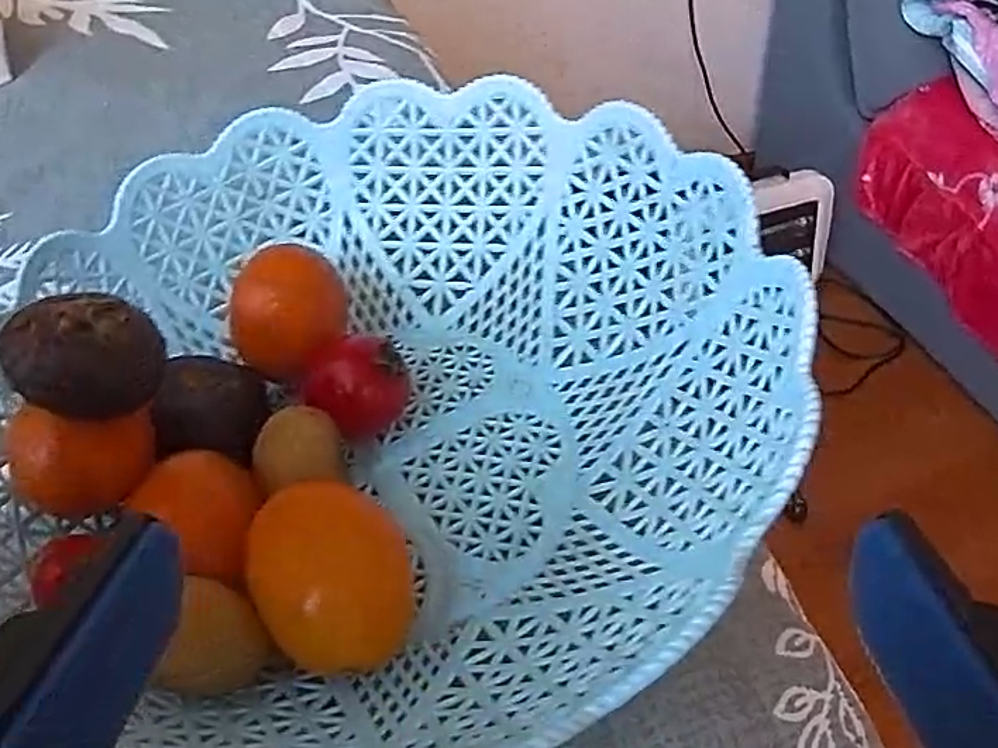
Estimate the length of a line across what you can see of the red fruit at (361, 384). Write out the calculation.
Real size ~ 2.6 cm
Edge pixels: (321, 351), (399, 415)
Size in the image = sqrt((399 - 321)**2 + (415 - 351)**2) = 101 px
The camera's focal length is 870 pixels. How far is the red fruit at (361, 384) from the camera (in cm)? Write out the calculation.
Depth = focal length * real size / size in the image = 870 * 2.6 / 101 = 22.4 cm
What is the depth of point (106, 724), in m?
0.08
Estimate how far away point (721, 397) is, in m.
0.20
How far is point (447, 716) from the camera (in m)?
0.16
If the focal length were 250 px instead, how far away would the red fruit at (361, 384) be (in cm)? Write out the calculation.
Depth = focal length * real size / size in the image = 250 * 2.6 / 101 = 6.4 cm
